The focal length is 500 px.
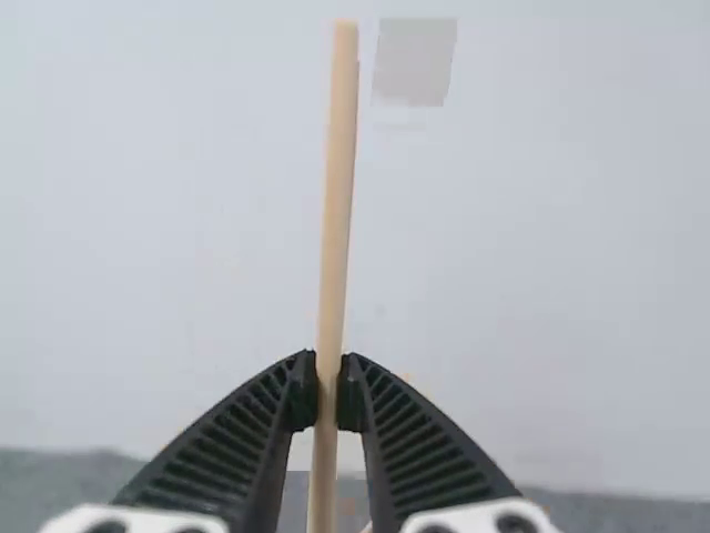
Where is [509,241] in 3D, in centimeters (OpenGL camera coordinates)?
(11.4, 2.0, -40.0)

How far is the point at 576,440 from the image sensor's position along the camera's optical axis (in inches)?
17.28

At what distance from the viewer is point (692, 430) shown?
1.389ft

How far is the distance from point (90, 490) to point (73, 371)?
114mm

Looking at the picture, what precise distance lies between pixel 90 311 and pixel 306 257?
0.707ft

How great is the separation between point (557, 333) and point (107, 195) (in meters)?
0.400

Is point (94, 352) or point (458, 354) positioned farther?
point (94, 352)

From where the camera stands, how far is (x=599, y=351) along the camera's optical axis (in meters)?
0.416

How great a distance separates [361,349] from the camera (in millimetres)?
441

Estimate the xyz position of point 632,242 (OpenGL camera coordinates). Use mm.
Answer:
(206, 19, -389)

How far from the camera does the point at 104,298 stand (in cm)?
46.1

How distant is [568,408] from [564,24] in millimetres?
308

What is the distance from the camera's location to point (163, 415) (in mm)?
492

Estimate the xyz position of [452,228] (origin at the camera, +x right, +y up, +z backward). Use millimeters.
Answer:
(69, 31, -402)

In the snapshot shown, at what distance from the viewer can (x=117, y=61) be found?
41.1 cm

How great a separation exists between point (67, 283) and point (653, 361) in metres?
0.517

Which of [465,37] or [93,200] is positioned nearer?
[465,37]

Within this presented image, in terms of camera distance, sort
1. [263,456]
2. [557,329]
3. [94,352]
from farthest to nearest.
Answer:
[94,352], [557,329], [263,456]

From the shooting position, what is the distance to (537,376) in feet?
1.405

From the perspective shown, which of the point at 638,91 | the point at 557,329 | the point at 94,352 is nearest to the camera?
the point at 638,91

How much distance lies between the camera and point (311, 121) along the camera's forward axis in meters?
0.401

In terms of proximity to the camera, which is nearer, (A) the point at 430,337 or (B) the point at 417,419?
(B) the point at 417,419

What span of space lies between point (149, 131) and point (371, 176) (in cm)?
19.0
